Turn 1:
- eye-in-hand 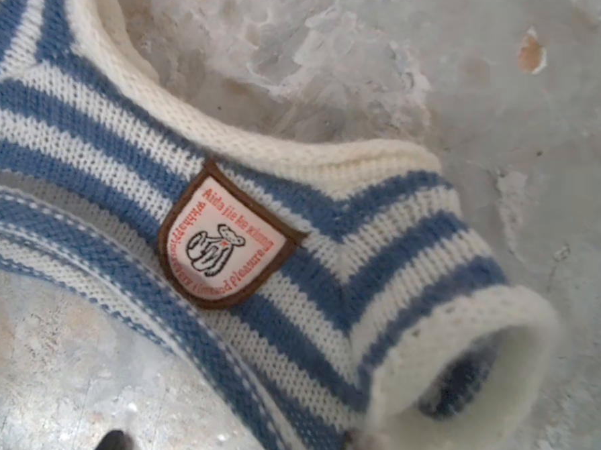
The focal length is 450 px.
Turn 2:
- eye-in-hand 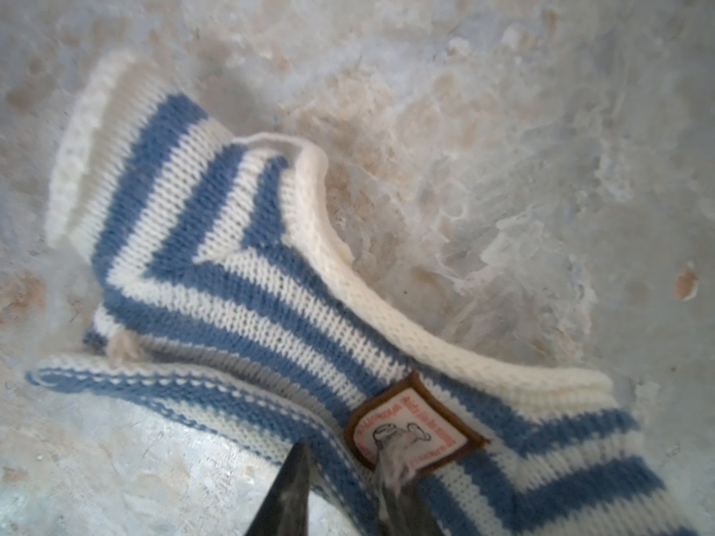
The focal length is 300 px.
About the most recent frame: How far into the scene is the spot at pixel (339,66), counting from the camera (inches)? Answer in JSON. {"value_in": 3.8}
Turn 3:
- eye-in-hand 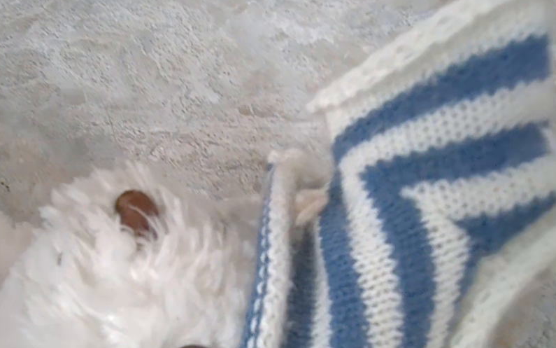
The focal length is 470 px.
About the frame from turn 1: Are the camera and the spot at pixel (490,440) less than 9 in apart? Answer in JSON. {"value": true}
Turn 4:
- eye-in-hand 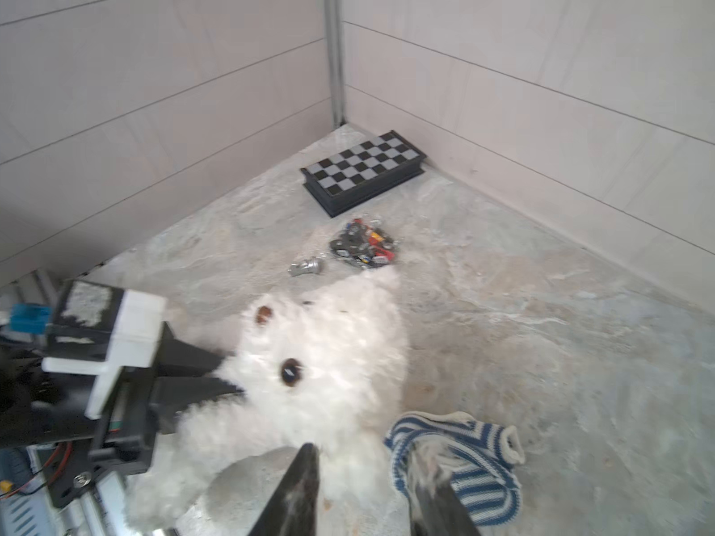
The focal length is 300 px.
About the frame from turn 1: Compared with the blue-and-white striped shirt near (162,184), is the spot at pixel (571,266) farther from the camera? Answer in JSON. {"value": true}
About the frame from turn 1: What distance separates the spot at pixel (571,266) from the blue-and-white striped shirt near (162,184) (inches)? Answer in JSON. {"value_in": 4.7}
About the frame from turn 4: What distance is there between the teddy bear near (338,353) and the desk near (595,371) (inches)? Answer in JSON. {"value_in": 17.3}
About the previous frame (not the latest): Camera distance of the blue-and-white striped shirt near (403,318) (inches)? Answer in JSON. {"value_in": 3.8}
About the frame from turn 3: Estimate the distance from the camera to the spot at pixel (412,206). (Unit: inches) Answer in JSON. {"value_in": 3.9}
